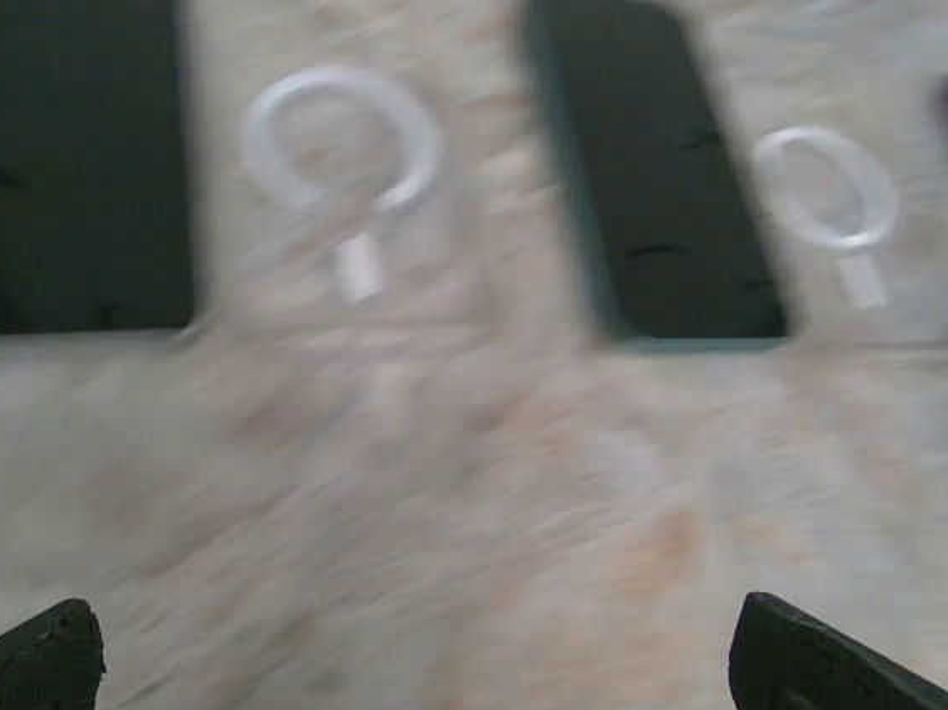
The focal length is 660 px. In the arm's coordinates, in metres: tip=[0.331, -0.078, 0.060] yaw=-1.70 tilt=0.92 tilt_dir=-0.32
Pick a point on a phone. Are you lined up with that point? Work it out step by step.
Phone: pixel (47, 211)
Spot straight below the gripper: (351, 656)
Error right in the picture ~ -0.081 m
Error up in the picture ~ 0.102 m
Picture right, in the arm's axes = (cos(yaw), sin(yaw)) = (cos(-1.70), sin(-1.70)) = (-0.129, -0.992)
Picture up, in the arm's axes = (-sin(yaw), cos(yaw)) = (0.992, -0.129)
Move = error right * picture right + error up * picture up = -0.081 * (-0.129, -0.992) + 0.102 * (0.992, -0.129) = (0.112, 0.067) m
Goal = tip + move = (0.331, -0.078) + (0.112, 0.067) = (0.443, -0.011) m
Distance to move = sqrt(0.112**2 + 0.067**2) = 0.131 m
Lined up (within 0.02 m)? 0.131 >= 0.02, so no
